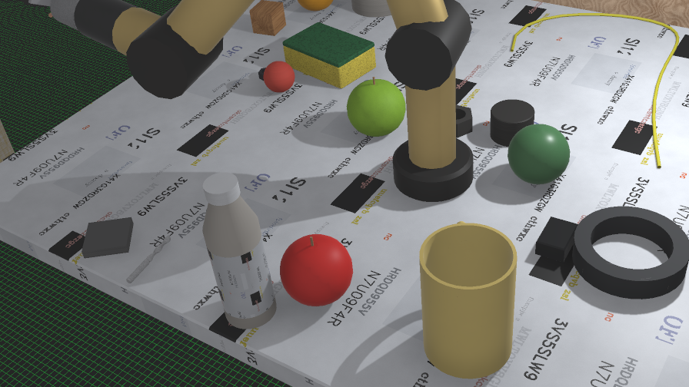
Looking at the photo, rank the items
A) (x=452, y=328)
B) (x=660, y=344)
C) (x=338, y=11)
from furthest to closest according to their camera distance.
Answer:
(x=338, y=11) → (x=660, y=344) → (x=452, y=328)

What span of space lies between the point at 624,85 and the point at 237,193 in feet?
1.920

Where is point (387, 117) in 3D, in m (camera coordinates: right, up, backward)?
(0.051, 0.091, -0.949)

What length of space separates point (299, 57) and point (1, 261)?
1216 mm

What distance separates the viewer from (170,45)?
2.489ft

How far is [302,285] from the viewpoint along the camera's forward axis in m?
0.737

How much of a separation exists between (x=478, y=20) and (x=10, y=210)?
71.1 cm

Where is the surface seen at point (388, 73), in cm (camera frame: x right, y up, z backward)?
(6.1, 16.7, -110.7)

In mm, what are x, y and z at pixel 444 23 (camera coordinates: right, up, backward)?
(96, 165, -772)

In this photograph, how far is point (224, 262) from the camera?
2.321ft

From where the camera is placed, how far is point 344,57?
107.3 cm

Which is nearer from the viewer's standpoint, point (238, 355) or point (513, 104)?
point (238, 355)

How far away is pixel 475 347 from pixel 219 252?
0.771ft

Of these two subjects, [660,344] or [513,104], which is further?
[513,104]

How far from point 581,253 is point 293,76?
48.2cm

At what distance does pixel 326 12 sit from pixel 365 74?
211 millimetres

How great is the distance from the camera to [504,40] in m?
1.149

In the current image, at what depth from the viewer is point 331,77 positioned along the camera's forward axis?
1085 mm

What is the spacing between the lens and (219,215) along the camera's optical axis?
0.684m

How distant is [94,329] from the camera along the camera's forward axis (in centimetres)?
176.2

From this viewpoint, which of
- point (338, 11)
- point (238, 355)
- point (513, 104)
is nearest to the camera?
point (238, 355)

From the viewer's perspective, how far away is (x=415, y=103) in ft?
2.710

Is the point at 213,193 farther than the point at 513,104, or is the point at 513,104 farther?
the point at 513,104
